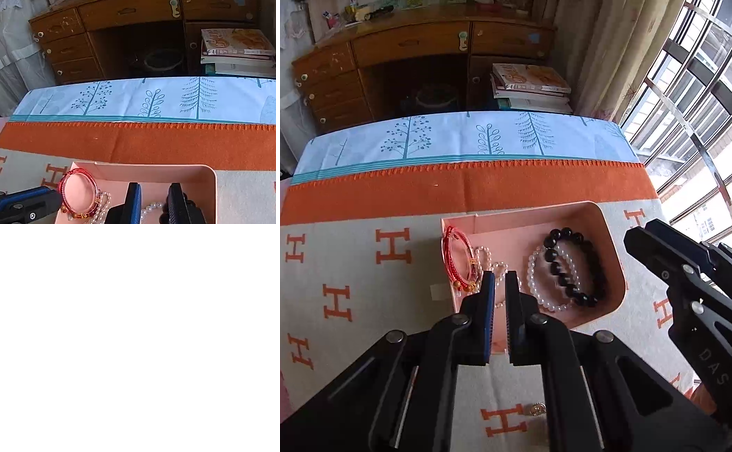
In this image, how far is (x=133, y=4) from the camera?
0.880m

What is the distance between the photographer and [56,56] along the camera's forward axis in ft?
3.902

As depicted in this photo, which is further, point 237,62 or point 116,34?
point 116,34

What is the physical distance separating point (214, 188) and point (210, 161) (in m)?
0.071

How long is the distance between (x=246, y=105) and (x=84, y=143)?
0.914 feet

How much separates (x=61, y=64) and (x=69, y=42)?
0.596 ft

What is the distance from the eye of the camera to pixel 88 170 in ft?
0.876

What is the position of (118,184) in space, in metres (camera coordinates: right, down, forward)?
(-0.028, 0.097, 0.272)

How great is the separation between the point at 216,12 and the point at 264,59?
33.8cm

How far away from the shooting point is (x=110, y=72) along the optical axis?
1.260 meters

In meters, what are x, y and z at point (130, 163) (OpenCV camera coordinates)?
(-0.011, 0.072, 0.295)

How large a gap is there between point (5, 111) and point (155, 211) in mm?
1652

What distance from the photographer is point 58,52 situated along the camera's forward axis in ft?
3.830

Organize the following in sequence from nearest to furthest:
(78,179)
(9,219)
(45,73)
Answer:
(9,219)
(78,179)
(45,73)

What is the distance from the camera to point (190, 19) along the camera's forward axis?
0.871 metres

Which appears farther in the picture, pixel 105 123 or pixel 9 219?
pixel 105 123

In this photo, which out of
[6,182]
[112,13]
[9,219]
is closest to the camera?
[9,219]

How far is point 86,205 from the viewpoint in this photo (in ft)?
0.813

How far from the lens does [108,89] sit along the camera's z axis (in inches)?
17.02

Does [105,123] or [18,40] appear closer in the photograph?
[105,123]

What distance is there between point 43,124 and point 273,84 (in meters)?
0.466

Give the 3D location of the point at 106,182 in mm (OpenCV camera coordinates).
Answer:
(-45, 97, 278)

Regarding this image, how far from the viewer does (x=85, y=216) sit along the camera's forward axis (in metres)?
0.234
